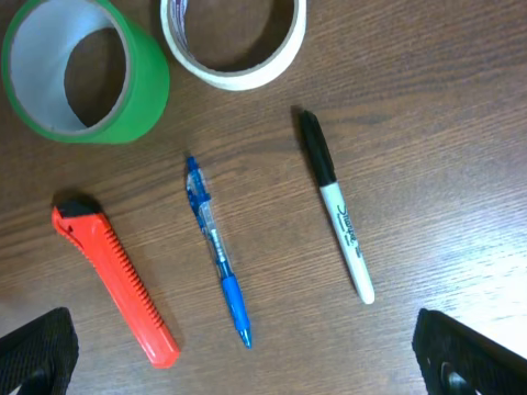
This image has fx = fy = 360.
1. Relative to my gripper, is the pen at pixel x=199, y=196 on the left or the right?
Left
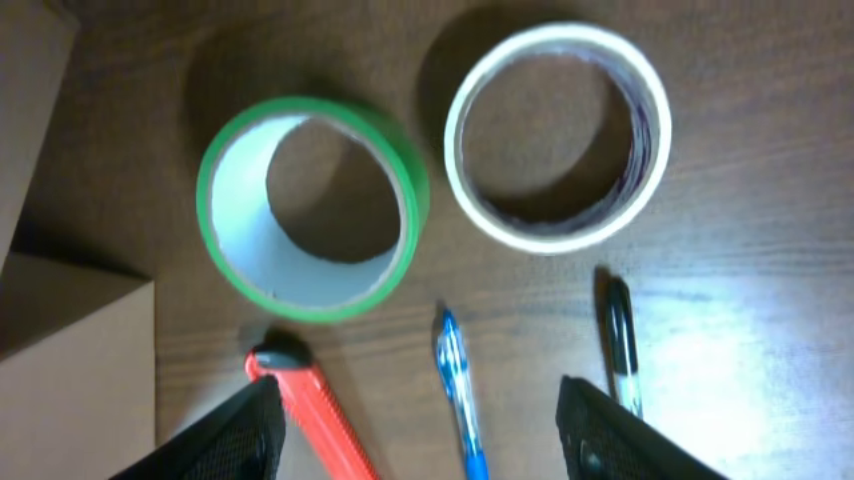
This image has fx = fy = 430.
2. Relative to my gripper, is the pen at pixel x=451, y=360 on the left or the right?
Right
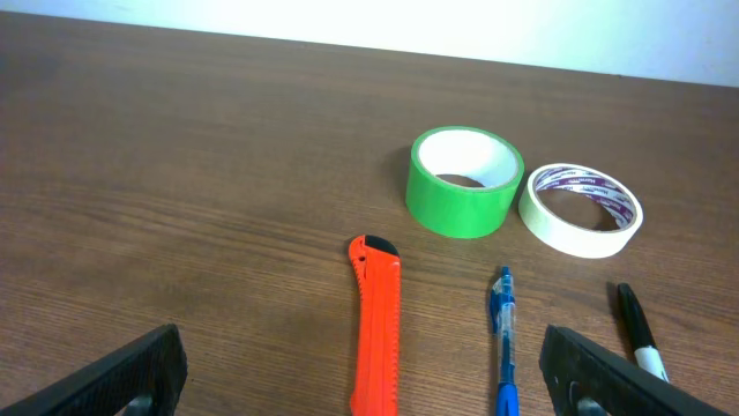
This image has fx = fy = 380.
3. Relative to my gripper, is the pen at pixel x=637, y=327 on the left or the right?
Right
